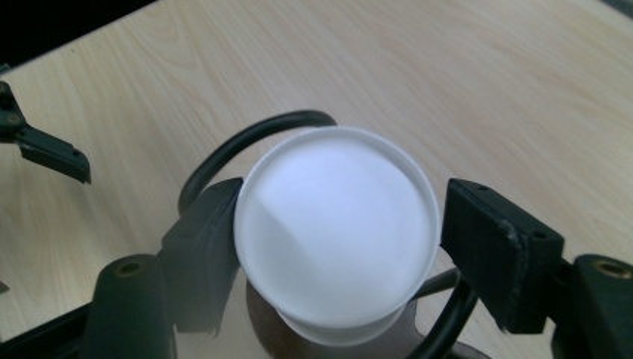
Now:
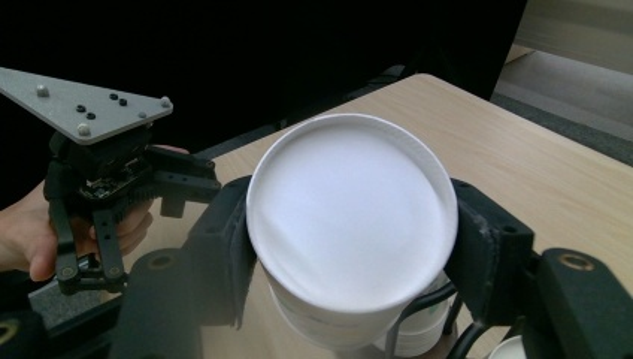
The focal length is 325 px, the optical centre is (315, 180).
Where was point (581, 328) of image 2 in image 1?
on the gripper
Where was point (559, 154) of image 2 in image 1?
[582, 26]
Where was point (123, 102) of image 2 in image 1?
moved
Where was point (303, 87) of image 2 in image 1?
out of view
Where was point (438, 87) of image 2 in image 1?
out of view
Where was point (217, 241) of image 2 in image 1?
on the gripper
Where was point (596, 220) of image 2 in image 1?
[616, 129]
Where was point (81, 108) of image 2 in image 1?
out of view
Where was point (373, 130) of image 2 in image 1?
moved
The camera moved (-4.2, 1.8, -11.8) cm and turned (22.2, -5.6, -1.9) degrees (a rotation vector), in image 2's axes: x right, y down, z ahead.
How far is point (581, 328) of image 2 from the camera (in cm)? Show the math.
Match in image 1: it moves with the camera, so can't triangulate
Depth ≈ 5.2 cm
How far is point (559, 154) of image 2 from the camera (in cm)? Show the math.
Match in image 1: (582, 26)
Lens distortion: small
With the camera's turn undone = (582, 26) rotated by (-22.2, 5.6, 1.9) degrees = (613, 164)
Disparity in x = 613 - 559 = 54 px
Pixels from centre = 613 - 315 = 298 px
Depth = (focal length * move right - pixels from centre * move ahead) / disparity = (325 * (-4.2) - 298 * (-11.8)) / 54 = (-1365 - (-3516.4)) / 54 = 2151.4 / 54 = 39.8 cm
